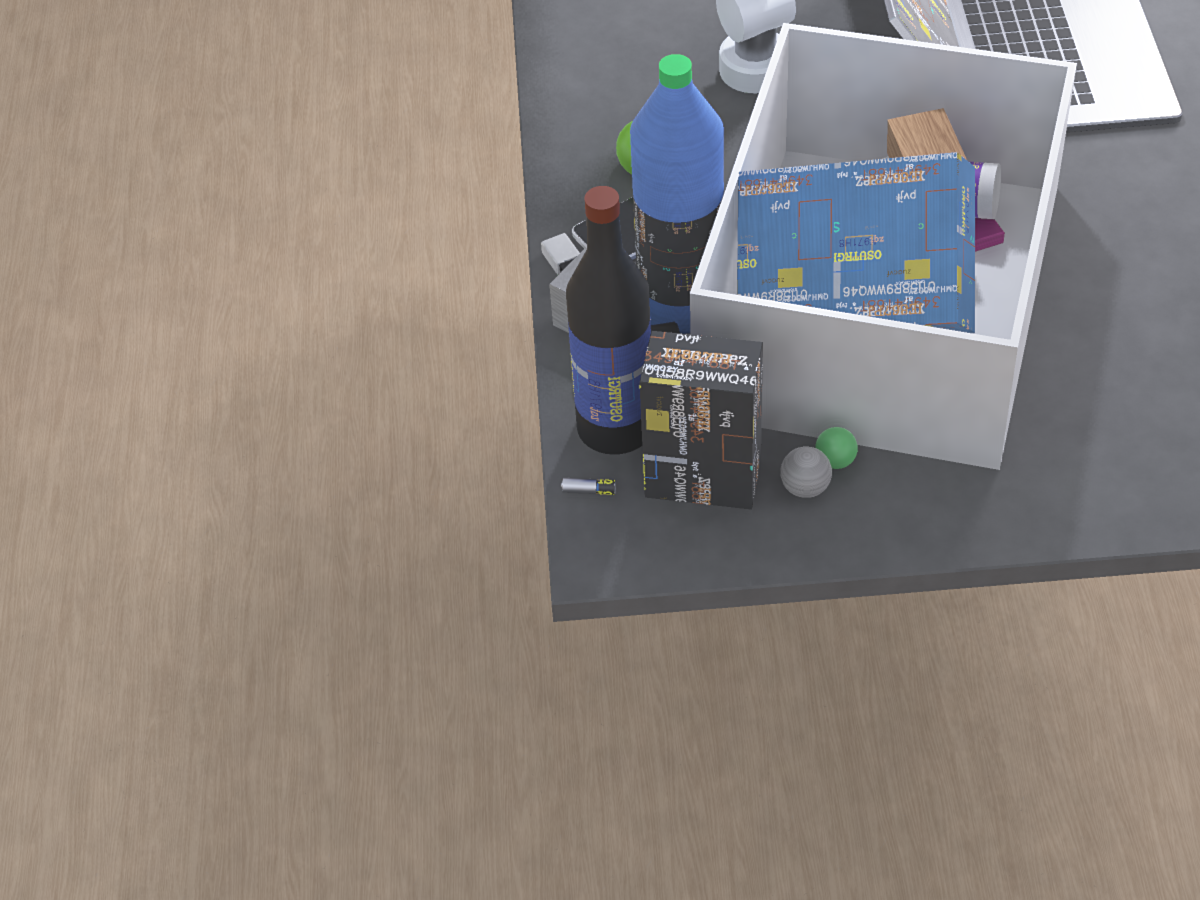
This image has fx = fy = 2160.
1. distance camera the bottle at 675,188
6.7 ft
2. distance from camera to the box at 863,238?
6.6 ft
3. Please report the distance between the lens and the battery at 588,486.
6.7 ft
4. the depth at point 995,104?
7.3 ft
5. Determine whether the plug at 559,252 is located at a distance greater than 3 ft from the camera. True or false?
true
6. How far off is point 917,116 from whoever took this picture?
7.2 ft
